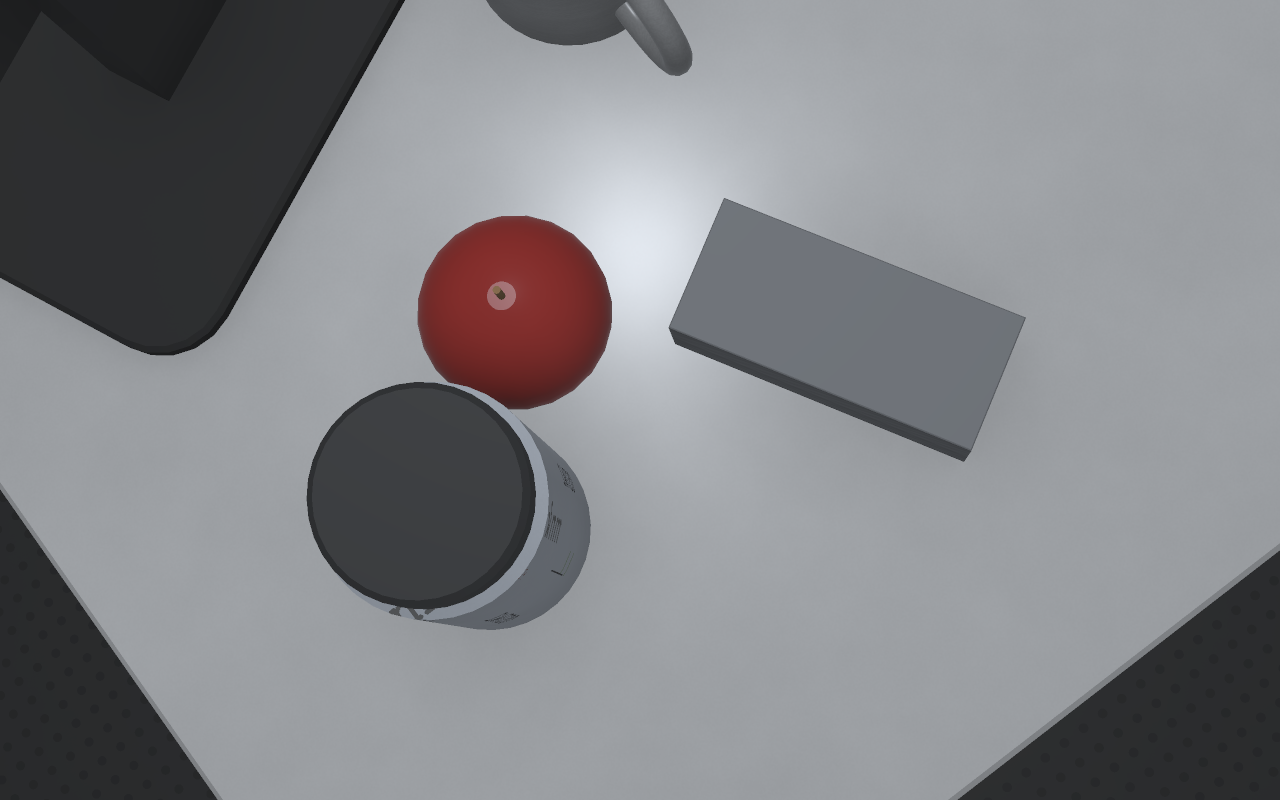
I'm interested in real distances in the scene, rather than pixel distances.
The spot at pixel [427, 309] and the spot at pixel [950, 798] sit about 0.235 m from each other.
When the spot at pixel [427, 309] and the jar at pixel [447, 508] are compared by camera distance, the farther is the spot at pixel [427, 309].
Looking at the spot at pixel [387, 445] and the spot at pixel [911, 389], what sits nearer the lens is the spot at pixel [387, 445].
The jar at pixel [447, 508] and the spot at pixel [387, 445] sit about 0.024 m from each other.
Judging by eye, the block at pixel [845, 329] is 0.664 m from the camera.
The camera is separated from the spot at pixel [844, 279] by 0.666 m.
